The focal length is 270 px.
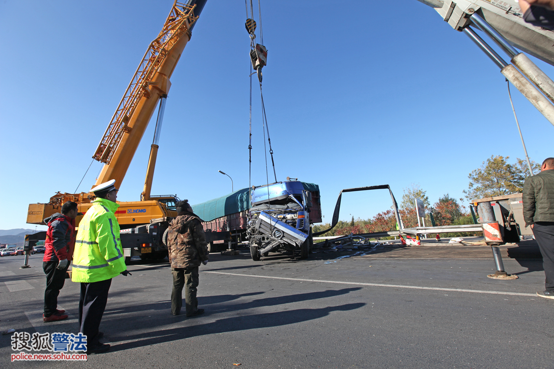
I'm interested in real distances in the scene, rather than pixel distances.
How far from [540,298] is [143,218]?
1175 cm

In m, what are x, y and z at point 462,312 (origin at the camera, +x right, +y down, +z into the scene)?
(2.20, 1.51, 3.13)

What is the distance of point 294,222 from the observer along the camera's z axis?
998 cm

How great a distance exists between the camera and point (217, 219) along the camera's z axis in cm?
1934

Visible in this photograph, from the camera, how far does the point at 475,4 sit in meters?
4.55

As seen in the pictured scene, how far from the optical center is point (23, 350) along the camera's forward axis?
2.75 metres

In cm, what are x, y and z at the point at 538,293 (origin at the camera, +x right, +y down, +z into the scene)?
(351, 147, 356)

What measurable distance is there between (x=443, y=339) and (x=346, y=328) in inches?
35.5

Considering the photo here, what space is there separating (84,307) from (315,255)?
371 inches

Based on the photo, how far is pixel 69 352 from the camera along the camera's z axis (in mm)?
2656

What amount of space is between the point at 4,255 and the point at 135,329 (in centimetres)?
5188

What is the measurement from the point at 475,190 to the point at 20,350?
114 feet

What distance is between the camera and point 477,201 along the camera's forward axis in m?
6.23

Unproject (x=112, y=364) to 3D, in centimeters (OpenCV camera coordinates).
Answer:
(-149, 162, 239)

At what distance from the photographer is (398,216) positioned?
1318cm

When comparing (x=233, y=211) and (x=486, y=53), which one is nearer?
(x=486, y=53)

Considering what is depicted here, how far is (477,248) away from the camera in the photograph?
951 cm

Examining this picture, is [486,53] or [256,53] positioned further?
[256,53]

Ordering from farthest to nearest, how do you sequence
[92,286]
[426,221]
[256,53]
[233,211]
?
[426,221] → [233,211] → [256,53] → [92,286]

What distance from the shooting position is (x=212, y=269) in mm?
8773

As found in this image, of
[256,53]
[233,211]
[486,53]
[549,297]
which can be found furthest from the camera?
[233,211]

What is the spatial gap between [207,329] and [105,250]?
1.44m
